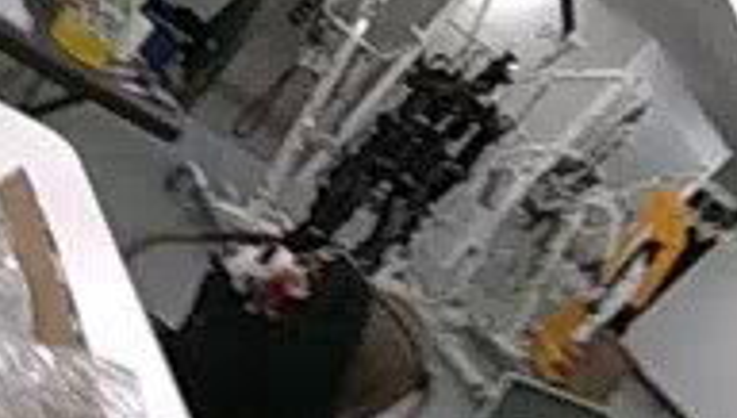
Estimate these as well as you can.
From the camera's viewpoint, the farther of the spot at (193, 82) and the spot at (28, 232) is the spot at (193, 82).
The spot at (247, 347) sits 1.4 m from the camera.
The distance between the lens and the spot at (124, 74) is 1.6 m.
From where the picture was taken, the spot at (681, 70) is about 7.9 m away.
